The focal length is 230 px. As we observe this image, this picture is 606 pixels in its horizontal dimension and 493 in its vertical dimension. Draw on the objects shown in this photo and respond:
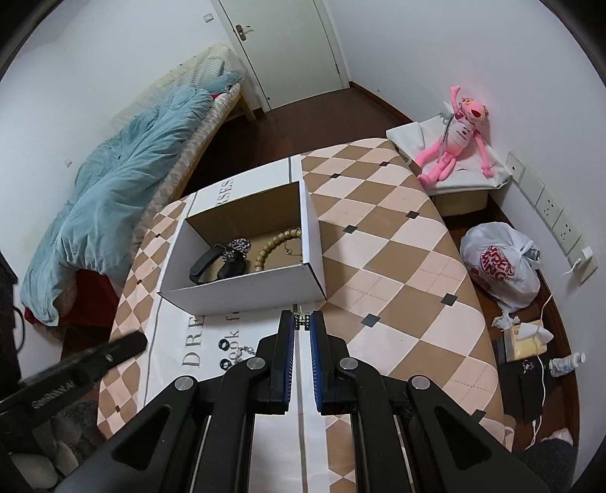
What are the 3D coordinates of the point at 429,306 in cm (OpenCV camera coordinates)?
(12.6, 4.8, 20.2)

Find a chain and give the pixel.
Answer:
(239,247)

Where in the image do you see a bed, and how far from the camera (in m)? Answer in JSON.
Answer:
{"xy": [114, 190], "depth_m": 0.445}

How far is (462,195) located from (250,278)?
0.720m

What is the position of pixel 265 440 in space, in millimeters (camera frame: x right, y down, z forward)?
(-34, 175, 172)

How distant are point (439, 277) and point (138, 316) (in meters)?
0.443

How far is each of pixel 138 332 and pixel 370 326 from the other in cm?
20.5

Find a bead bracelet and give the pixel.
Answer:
(275, 243)

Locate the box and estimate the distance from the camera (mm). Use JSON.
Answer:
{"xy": [242, 292], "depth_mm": 227}

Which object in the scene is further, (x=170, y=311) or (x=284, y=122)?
(x=284, y=122)

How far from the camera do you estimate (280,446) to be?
0.166m

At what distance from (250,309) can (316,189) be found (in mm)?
208

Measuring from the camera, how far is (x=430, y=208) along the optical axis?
0.266m

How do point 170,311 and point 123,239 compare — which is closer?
point 170,311

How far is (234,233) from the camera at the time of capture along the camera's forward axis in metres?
0.326

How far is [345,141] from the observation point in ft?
4.155

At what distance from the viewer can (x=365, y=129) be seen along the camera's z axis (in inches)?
51.14

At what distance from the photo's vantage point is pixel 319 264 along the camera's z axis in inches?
9.53

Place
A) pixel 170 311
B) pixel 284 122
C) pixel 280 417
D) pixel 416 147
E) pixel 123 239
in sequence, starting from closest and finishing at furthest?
1. pixel 280 417
2. pixel 170 311
3. pixel 123 239
4. pixel 416 147
5. pixel 284 122

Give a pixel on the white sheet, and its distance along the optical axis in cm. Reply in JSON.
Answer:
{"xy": [171, 341], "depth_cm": 27.2}

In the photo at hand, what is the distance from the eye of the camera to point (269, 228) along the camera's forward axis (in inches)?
12.58

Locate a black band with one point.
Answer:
(206, 262)

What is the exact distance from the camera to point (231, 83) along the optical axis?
145.6 centimetres
